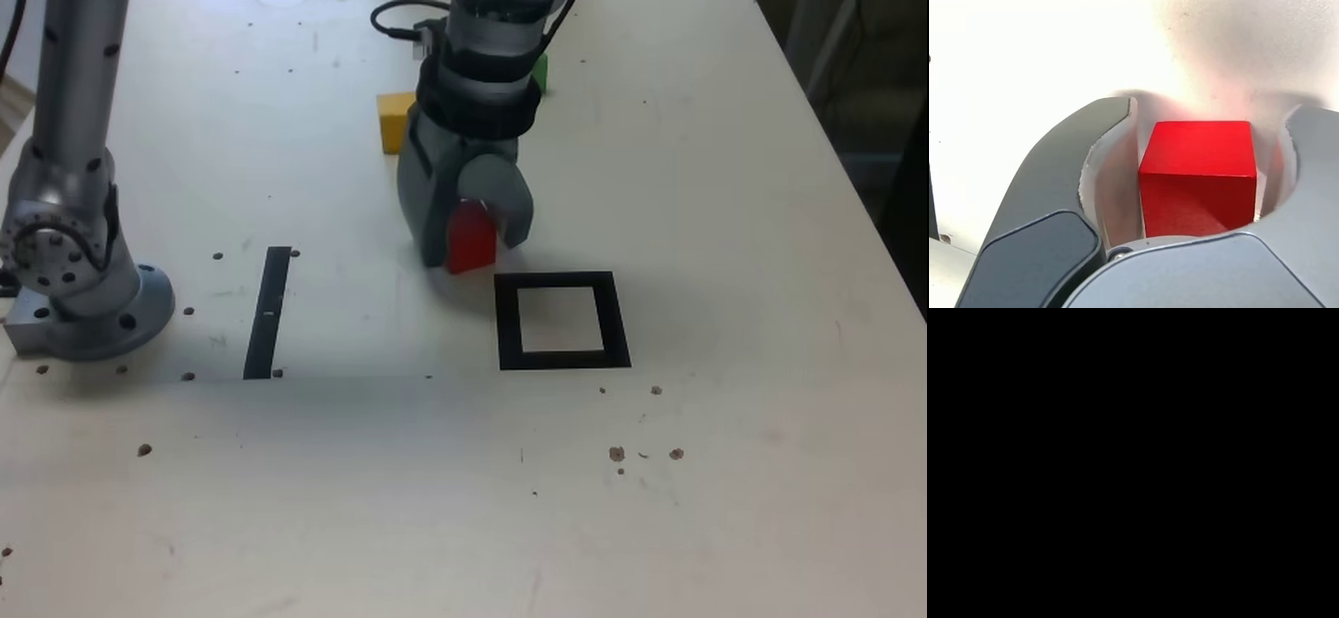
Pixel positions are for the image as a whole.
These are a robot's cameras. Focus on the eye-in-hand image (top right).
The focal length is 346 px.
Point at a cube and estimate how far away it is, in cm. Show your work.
Position in the image: (1198, 174)
Edges: (1139, 179), (1256, 179)
Apparent size = 1256 - 1139 = 117 px
Actual size ~ 3.9 cm
Depth = focal length * actual size / apparent size = 346 * 3.9 / 117 = 11.5 cm
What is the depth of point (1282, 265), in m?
0.056
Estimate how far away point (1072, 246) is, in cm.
6.7
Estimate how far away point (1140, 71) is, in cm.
14.6
